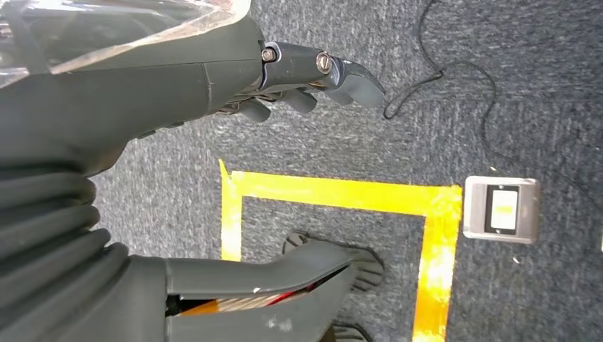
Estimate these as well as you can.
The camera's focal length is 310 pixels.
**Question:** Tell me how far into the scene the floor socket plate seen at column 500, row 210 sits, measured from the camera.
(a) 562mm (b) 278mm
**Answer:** (a)

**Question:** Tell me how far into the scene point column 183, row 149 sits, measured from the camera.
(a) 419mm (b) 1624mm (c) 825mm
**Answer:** (c)

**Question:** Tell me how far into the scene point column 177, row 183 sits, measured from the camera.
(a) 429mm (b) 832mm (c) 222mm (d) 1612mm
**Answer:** (b)

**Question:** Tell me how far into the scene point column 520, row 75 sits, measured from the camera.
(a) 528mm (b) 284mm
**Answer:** (a)

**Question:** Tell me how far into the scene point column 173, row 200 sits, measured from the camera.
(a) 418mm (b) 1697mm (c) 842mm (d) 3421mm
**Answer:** (c)

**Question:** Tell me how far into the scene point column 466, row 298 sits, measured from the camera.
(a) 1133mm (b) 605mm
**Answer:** (b)

